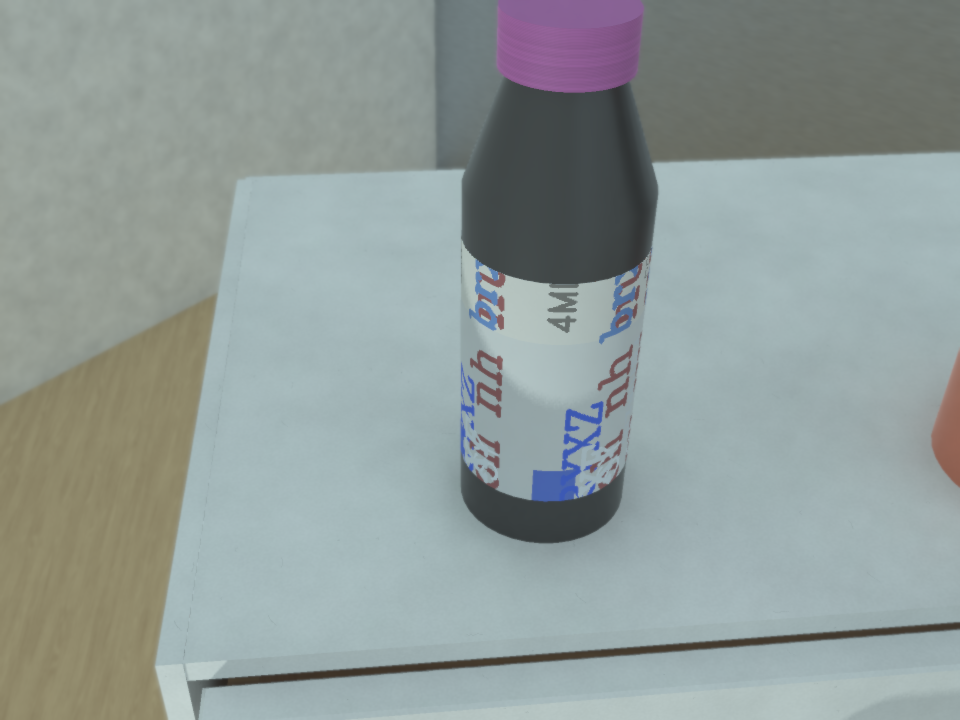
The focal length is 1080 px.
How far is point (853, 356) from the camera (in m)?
0.353
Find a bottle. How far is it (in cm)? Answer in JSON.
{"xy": [555, 271], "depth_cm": 23.4}
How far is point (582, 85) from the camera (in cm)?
21.8
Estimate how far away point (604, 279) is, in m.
0.238
